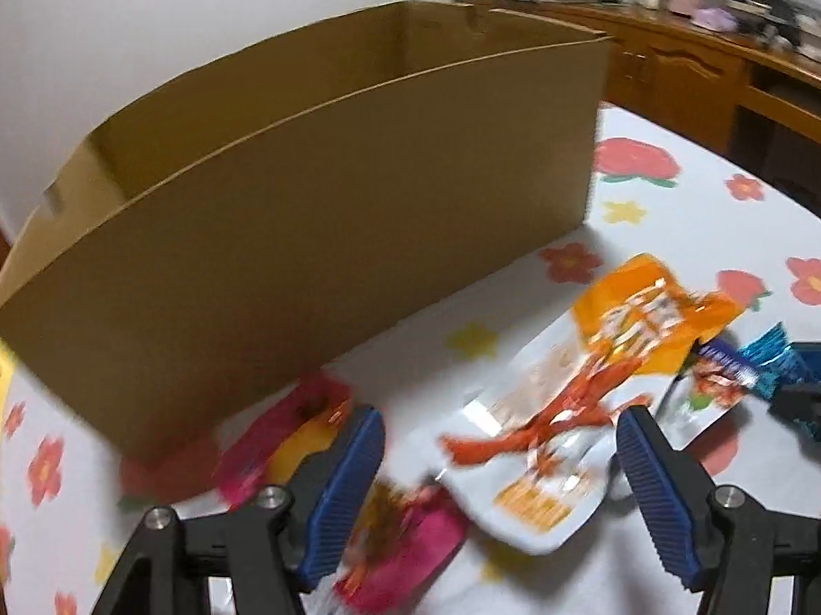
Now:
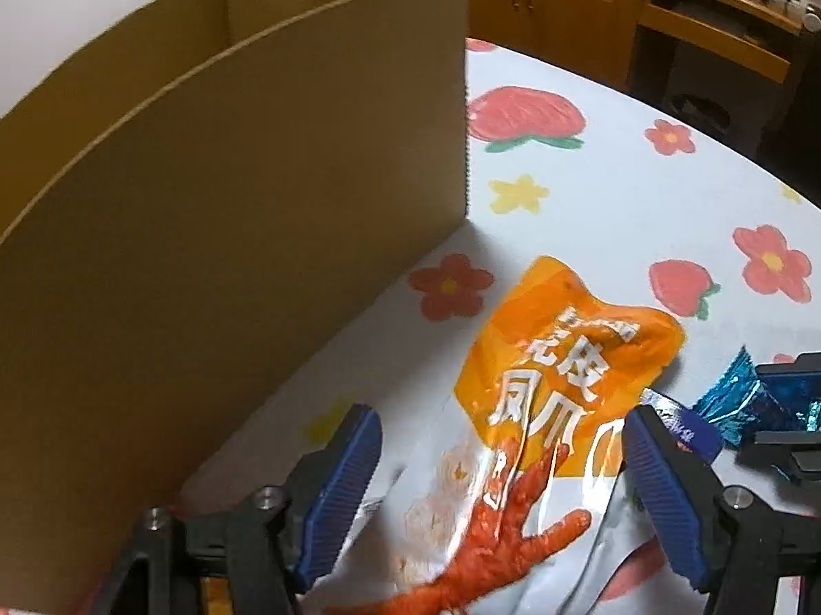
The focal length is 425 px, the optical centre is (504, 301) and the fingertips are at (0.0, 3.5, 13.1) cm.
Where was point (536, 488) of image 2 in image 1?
[617, 379]
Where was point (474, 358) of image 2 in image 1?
[585, 301]
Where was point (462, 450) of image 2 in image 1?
[568, 347]
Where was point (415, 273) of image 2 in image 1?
[543, 250]
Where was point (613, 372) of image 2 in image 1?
[684, 323]
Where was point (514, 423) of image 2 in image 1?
[608, 337]
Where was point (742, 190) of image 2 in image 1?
[798, 231]
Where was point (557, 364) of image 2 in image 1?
[643, 304]
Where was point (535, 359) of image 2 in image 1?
[629, 303]
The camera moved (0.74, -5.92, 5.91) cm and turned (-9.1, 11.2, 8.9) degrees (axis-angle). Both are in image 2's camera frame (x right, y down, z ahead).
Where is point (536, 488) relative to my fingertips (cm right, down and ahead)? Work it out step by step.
Same point in image 1: (617, 379)
Lens distortion: small
With the camera's turn undone = (617, 379) rotated by (9.1, -11.2, -8.9) degrees = (536, 298)
Parallax in y = 298 - 488 = -190 px
Pixels from centre = 298 - 301 = -3 px
Depth = (focal length * move down - pixels from centre * move ahead) / parallax = (425 * (-5.92) - (-3) * 5.91) / (-190) = (-2516 - (-17.73)) / (-190) = -2498.27 / (-190) = 13.1 cm
Right of the camera: about 1.1 cm
Down from the camera: about 6.3 cm
From the fingertips = (right, down, depth) - fingertips = (1.1, 6.3, 13.1) - (0.0, 3.5, 13.1) = (1.1, 2.8, 0.0) cm
If I closed now, would that point be between the fingertips? no
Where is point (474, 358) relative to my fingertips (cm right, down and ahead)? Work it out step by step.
Same point in image 1: (585, 301)
Lens distortion: small
With the camera's turn undone = (585, 301) rotated by (9.1, -11.2, -8.9) degrees = (495, 227)
Parallax in y = 227 - 358 = -131 px
Pixels from centre = 227 - 301 = -74 px
Depth = (focal length * move down - pixels from centre * move ahead) / parallax = (425 * (-5.92) - (-74) * 5.91) / (-131) = (-2516 - (-437.34)) / (-131) = -2078.66 / (-131) = 15.9 cm
Right of the camera = (x - centre x) * depth / focal length = (474 - 504) * 15.9 / 425 = -1.1 cm
Down from the camera = (y - centre y) * depth / focal length = (358 - 301) * 15.9 / 425 = 2.1 cm
From the fingertips = (right, down, depth) - fingertips = (-1.1, 2.1, 15.9) - (0.0, 3.5, 13.1) = (-1.1, -1.4, 2.8) cm
If I closed now, would that point be between the fingertips? no
